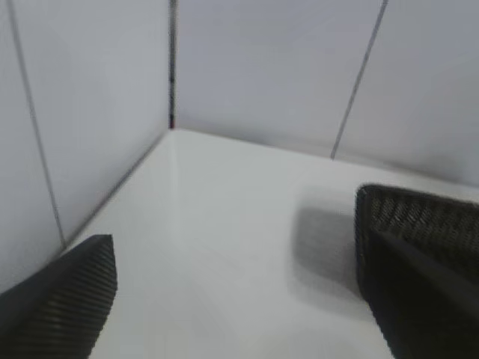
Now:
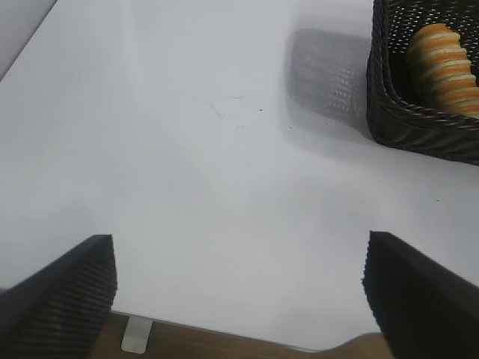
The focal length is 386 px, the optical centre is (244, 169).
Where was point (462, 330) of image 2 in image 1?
on the gripper
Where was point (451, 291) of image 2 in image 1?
on the gripper
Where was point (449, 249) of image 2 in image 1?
hidden
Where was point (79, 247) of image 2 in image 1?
on the gripper
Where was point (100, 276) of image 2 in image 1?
on the gripper
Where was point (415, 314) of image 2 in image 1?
on the gripper
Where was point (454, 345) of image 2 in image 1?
on the gripper
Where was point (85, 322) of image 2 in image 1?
on the gripper
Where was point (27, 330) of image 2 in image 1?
on the gripper
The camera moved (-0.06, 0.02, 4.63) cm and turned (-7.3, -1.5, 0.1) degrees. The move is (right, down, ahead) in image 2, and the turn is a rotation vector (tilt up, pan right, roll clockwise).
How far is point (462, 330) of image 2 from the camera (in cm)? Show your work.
In image 1: it moves with the camera, so can't triangulate
Estimated depth ≈ 7.5 cm
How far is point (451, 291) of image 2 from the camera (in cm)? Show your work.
In image 1: it moves with the camera, so can't triangulate
Estimated depth ≈ 8.5 cm
